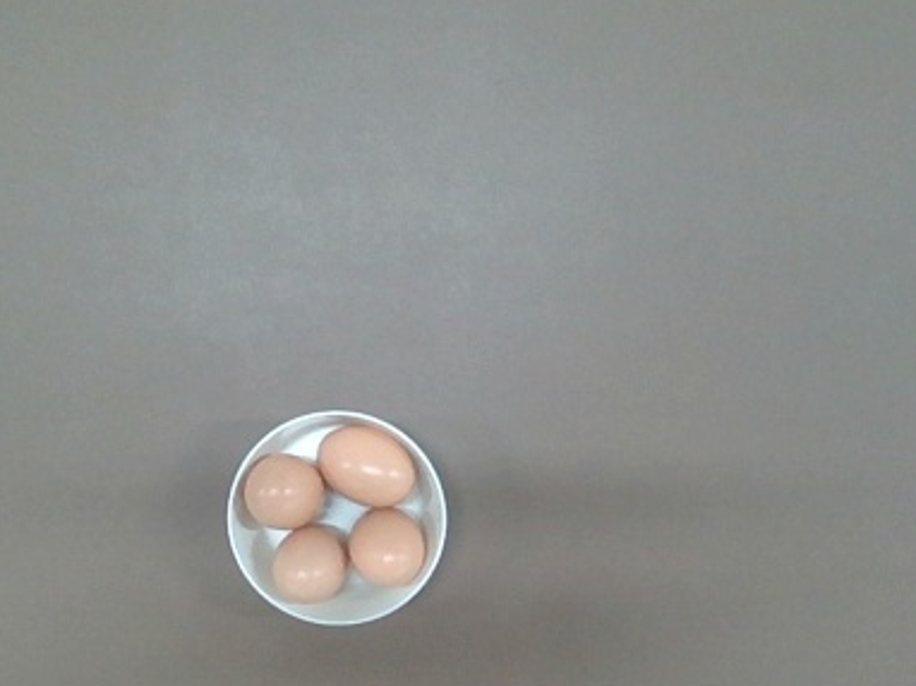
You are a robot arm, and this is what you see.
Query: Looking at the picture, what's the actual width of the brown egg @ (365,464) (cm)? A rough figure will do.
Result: 5cm.
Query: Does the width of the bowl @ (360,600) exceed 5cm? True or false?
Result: True.
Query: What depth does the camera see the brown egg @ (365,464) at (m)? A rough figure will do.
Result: 0.50m.
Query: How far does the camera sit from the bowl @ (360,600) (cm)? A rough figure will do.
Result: 52cm.
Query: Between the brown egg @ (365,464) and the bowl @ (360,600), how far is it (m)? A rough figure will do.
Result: 0.08m.
